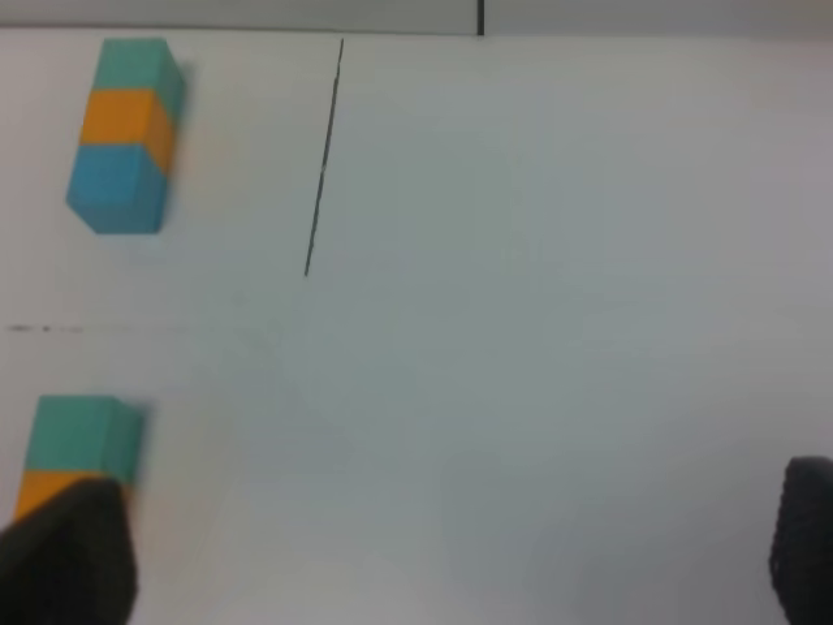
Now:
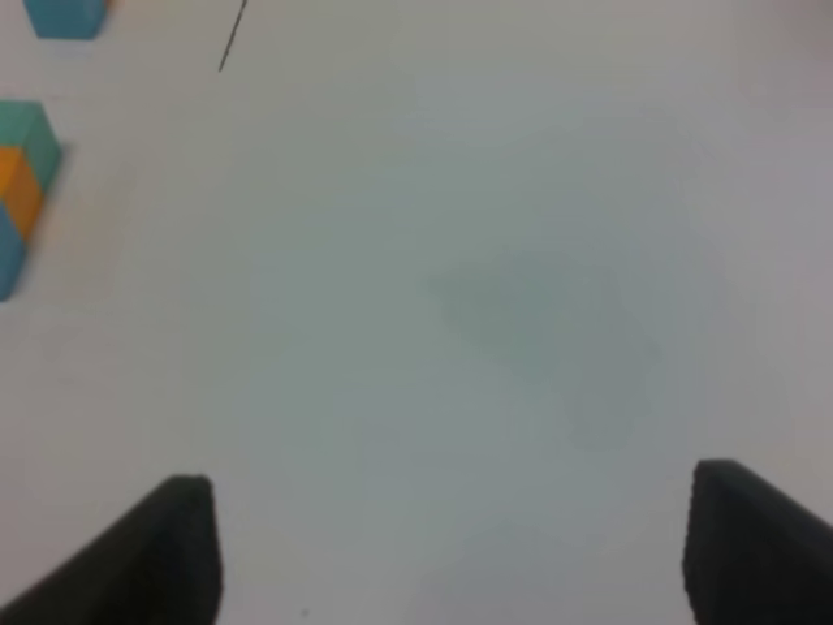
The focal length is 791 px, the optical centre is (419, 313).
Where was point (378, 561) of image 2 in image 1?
out of view
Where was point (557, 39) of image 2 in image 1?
[723, 174]
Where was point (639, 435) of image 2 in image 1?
out of view
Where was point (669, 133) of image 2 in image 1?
out of view
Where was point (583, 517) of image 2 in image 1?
out of view
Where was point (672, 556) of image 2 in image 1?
out of view
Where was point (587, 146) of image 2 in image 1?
[768, 365]
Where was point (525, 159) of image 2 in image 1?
[688, 391]
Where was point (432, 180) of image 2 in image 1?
[574, 431]
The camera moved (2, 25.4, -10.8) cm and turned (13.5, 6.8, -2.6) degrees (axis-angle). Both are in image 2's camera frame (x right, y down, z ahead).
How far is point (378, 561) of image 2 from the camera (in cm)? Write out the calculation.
Same point in image 1: out of view, so can't triangulate
Estimated depth ≈ 36.3 cm
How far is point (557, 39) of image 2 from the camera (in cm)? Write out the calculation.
Same point in image 1: (723, 174)
Lens distortion: small
Corrected for the turn = (723, 174) rotated by (-13.5, -6.8, 2.6) degrees = (618, 375)
Parallax in y = 375 - 39 = 336 px
Pixels from centre = 375 - 313 = 62 px
Depth = (focal length · move down - pixels from centre · move ahead) / parallax = (791 · 25.4 - 62 · (-10.8)) / 336 = (20091.4 - (-669.6)) / 336 = 20761 / 336 = 61.8 cm
